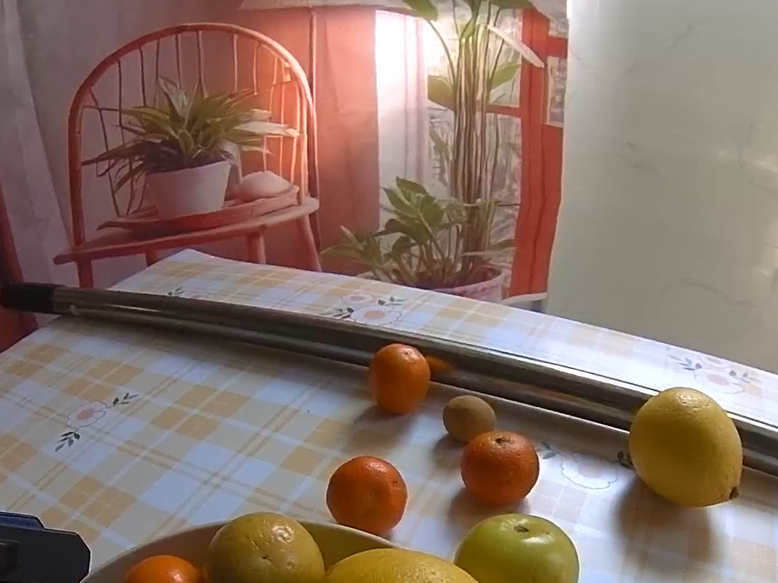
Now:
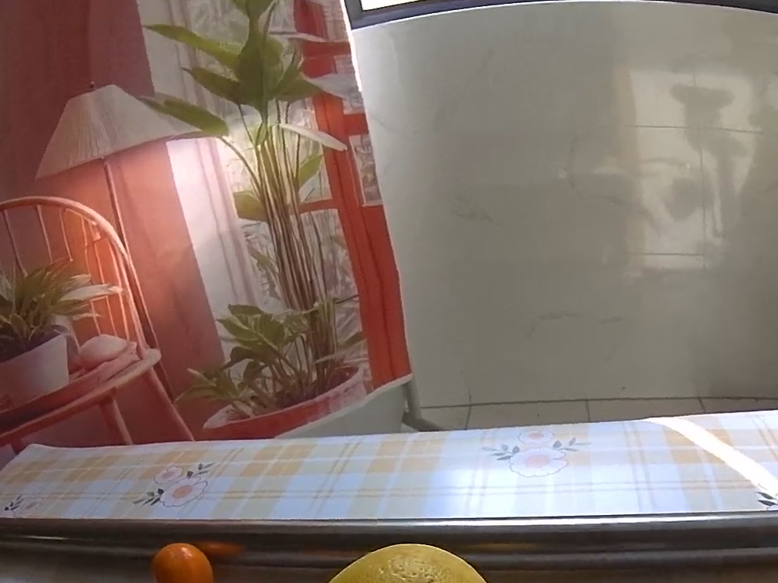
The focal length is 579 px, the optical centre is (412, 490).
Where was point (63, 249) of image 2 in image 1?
[250, 82]
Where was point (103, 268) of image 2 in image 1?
[285, 109]
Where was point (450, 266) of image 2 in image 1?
[607, 204]
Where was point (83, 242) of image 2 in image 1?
[271, 79]
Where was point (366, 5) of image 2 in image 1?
out of view
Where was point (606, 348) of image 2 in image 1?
[730, 327]
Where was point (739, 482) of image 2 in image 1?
out of view
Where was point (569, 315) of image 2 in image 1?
[704, 285]
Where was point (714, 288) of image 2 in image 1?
out of view
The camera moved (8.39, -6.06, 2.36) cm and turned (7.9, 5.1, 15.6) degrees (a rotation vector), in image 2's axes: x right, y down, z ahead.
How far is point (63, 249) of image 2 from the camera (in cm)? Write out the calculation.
In image 1: (250, 82)
Lens distortion: too large to triangulate
Depth ≈ 74.5 cm
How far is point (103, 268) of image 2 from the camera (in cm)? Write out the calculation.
In image 1: (285, 109)
Lens distortion: too large to triangulate
Depth ≈ 79.7 cm
